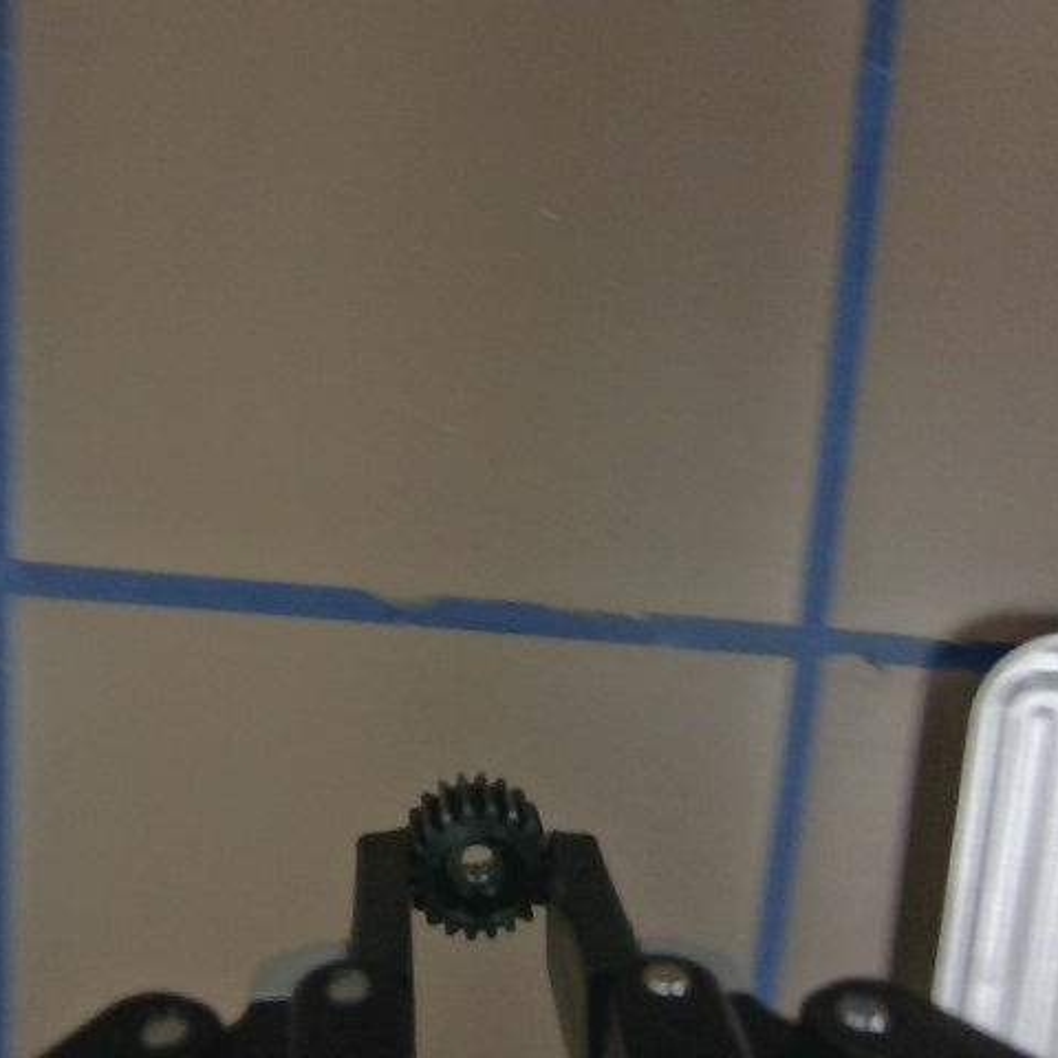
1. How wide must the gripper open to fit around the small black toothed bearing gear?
about 2 centimetres
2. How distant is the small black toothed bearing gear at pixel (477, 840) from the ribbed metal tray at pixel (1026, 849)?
about 27 centimetres
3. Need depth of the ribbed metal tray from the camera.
about 33 centimetres
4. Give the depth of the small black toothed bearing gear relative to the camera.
about 15 centimetres
